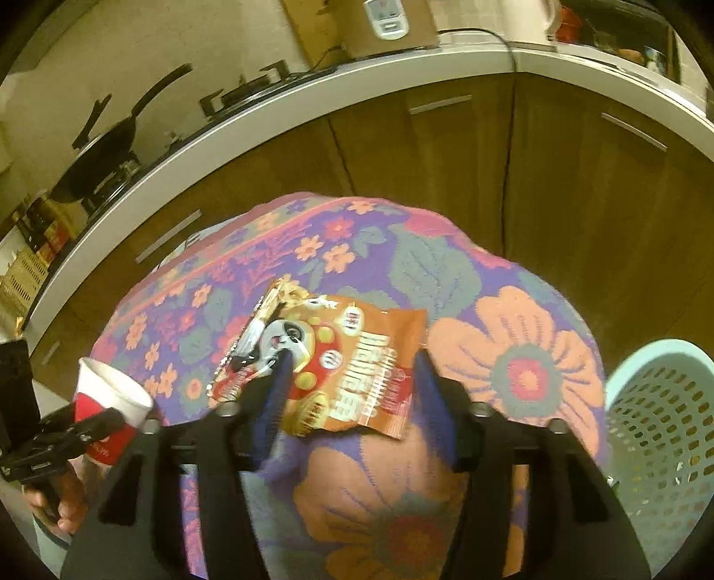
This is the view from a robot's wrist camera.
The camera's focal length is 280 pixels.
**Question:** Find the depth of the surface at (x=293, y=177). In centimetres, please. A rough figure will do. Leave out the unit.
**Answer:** 39

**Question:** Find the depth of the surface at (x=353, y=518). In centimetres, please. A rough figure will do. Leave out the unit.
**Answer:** 10

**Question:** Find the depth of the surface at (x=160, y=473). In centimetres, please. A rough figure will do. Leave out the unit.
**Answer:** 5

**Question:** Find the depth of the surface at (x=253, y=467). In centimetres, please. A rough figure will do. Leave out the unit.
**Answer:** 6

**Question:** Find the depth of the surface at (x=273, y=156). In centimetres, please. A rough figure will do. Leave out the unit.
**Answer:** 35

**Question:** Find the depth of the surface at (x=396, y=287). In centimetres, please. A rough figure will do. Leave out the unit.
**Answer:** 17

